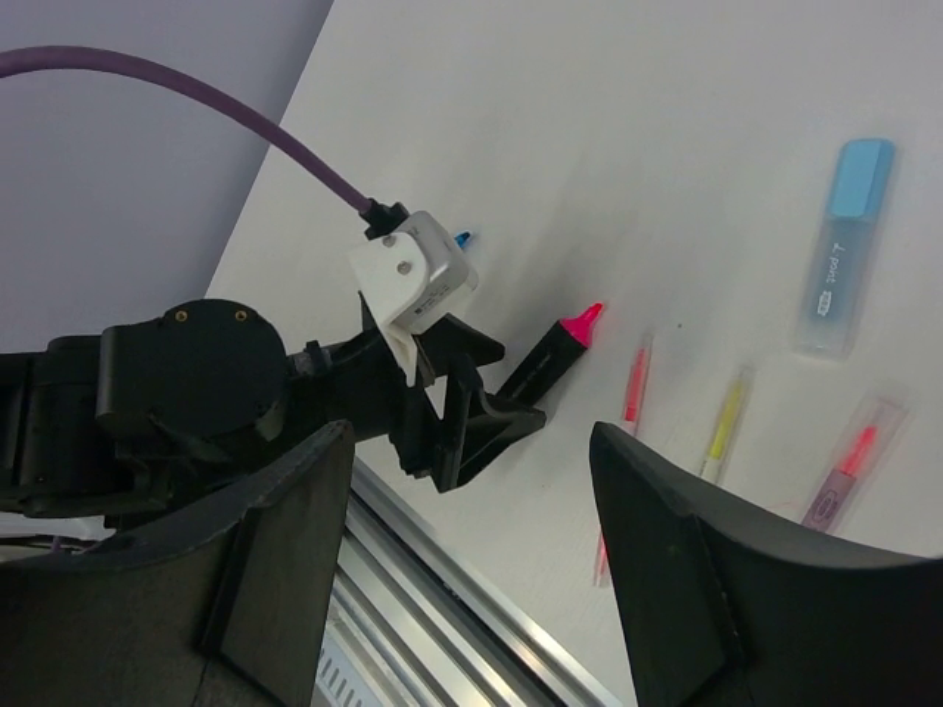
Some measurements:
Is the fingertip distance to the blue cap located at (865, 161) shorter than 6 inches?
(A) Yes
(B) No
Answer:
B
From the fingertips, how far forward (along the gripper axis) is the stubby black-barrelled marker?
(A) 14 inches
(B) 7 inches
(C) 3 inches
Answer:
B
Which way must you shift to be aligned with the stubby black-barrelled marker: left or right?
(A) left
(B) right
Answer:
B
